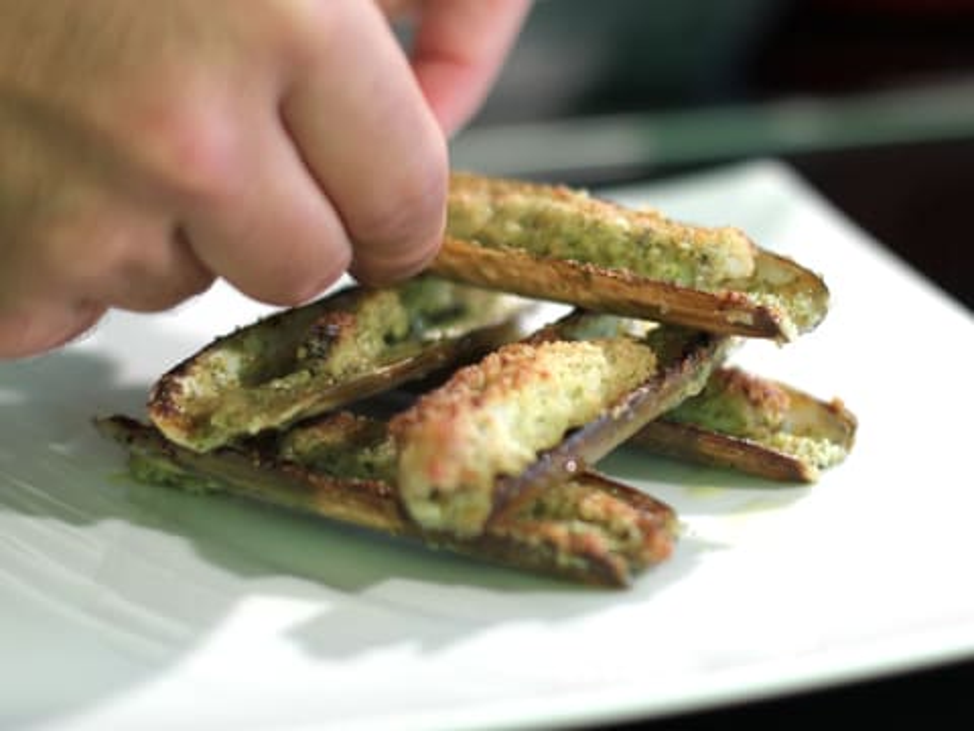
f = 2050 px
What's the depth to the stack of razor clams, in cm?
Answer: 41.0
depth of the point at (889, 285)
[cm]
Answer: 55.7
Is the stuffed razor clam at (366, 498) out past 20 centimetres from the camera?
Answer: Yes.
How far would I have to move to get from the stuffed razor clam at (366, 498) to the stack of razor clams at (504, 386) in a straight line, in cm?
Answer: 3.6
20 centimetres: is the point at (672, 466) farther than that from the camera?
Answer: Yes.
